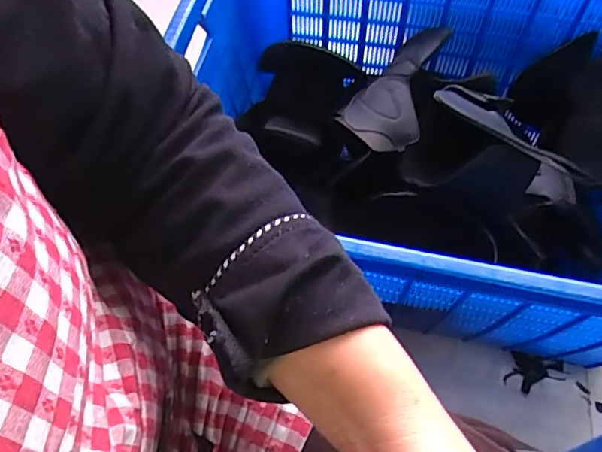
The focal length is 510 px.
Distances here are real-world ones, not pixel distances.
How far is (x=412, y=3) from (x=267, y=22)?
23.3 centimetres

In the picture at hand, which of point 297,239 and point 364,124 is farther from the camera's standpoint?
point 364,124

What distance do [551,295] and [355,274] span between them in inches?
11.59

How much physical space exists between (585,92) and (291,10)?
1.567 ft

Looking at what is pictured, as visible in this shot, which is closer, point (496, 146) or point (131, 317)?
point (131, 317)

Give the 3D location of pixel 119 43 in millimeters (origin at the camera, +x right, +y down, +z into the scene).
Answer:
(-87, -87, 244)

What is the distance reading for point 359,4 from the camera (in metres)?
0.832

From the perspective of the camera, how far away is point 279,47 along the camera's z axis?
0.795 metres

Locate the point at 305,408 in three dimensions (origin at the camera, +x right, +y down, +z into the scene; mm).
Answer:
(2, 93, 260)

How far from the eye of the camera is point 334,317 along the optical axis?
0.244 metres

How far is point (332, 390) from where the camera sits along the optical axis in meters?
0.240

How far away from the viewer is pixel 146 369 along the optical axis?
28.0 centimetres

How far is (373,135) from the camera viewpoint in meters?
0.716

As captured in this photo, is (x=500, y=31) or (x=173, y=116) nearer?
(x=173, y=116)

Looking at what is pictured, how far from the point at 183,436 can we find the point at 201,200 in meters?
0.161

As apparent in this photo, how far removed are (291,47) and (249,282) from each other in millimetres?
610

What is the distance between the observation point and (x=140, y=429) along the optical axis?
255 mm

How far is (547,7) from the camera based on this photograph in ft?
2.486

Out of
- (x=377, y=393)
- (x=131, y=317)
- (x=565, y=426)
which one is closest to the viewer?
(x=377, y=393)

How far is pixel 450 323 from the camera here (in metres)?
0.689

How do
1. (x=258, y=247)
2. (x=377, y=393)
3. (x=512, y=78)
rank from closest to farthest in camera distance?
(x=377, y=393) → (x=258, y=247) → (x=512, y=78)

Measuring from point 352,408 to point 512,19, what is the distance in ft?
2.477

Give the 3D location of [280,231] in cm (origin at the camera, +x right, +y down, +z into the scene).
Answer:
(-1.1, 0.3, 26.5)
